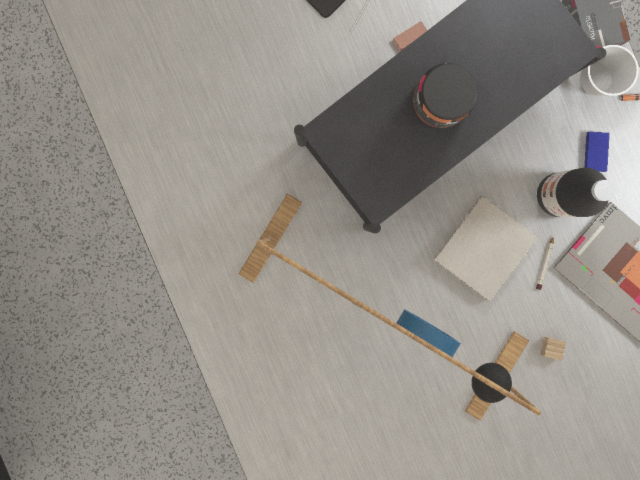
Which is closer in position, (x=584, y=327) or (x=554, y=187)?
(x=554, y=187)

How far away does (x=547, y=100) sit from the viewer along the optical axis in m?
1.866

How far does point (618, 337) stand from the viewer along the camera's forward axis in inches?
73.80

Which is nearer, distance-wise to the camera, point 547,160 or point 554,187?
point 554,187

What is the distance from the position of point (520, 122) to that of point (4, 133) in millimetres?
1376

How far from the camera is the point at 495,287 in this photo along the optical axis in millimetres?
1842

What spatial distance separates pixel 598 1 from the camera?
1.786 m

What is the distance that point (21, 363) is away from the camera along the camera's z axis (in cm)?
268.9

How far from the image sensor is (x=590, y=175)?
65.04 inches

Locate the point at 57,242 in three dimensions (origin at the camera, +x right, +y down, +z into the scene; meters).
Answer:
(-0.641, 0.006, 2.683)

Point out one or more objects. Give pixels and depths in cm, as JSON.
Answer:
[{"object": "block", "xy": [553, 348], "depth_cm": 184.3}]

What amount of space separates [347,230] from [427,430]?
36.8 cm

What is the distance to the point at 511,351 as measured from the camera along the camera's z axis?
73.34 inches

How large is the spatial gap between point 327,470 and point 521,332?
40.7cm

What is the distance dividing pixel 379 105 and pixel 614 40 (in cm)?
44.7

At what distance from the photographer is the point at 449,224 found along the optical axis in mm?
1870

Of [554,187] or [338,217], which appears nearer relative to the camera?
[554,187]

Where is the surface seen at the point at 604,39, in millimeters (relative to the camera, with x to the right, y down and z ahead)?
(463, -326, 1787)
